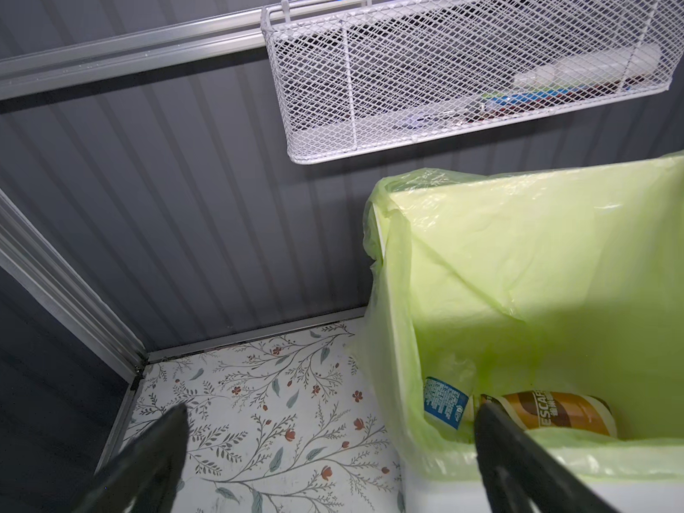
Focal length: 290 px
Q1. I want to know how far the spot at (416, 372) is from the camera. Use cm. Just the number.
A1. 16

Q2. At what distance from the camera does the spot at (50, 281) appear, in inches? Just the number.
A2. 17

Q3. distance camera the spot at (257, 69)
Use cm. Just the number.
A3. 34

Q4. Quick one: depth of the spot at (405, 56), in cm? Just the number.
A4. 26

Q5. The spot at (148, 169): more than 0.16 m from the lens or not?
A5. yes

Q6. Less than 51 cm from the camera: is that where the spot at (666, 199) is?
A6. yes

